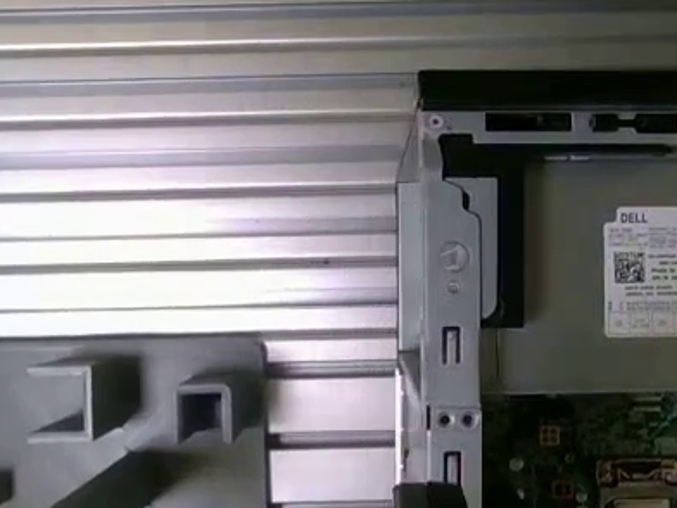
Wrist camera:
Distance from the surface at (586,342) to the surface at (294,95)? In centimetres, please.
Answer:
23
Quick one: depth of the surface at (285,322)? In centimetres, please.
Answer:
38
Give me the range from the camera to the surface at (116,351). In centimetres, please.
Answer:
38
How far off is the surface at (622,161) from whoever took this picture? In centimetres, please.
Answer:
22
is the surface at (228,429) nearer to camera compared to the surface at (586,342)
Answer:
No
